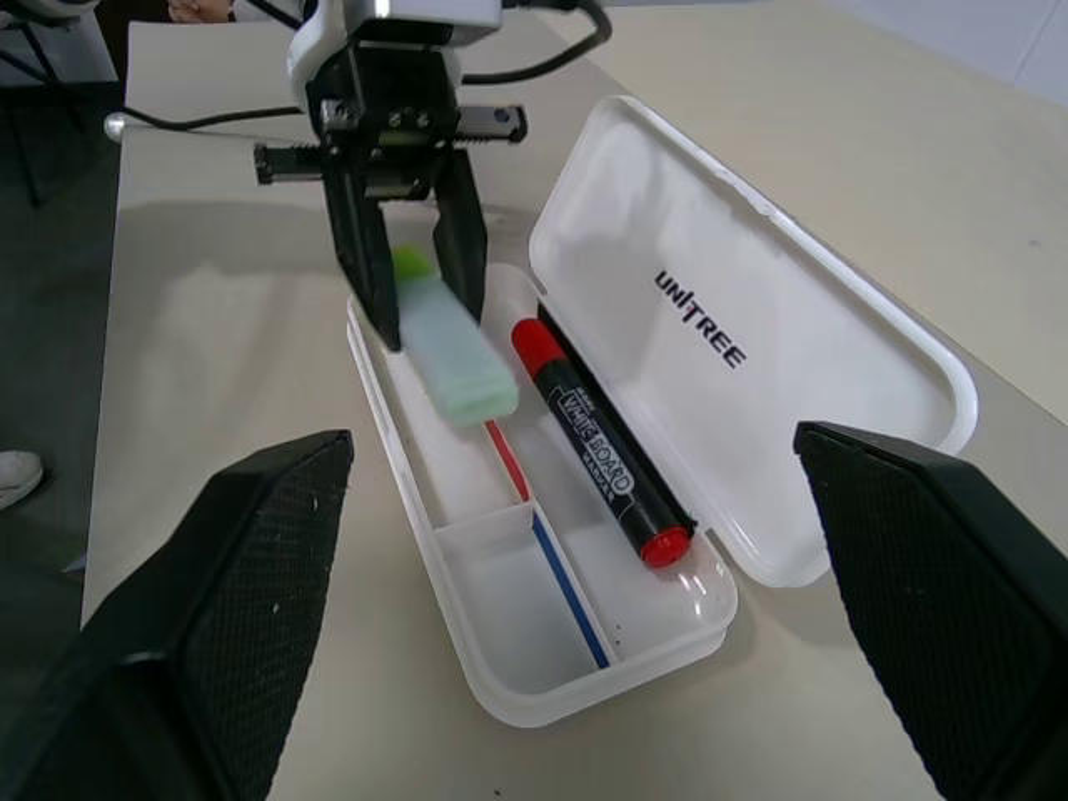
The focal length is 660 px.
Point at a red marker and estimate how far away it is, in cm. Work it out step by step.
Pixel: (658, 534)
Edges: (578, 455), (615, 429)
Size in the image = sqrt((615 - 578)**2 + (455 - 429)**2) = 45 px
True size ~ 1.6 cm
Depth = focal length * true size / size in the image = 660 * 1.6 / 45 = 23.5 cm
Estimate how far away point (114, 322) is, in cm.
29.9
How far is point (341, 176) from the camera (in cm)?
22.5
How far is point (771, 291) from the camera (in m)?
0.202
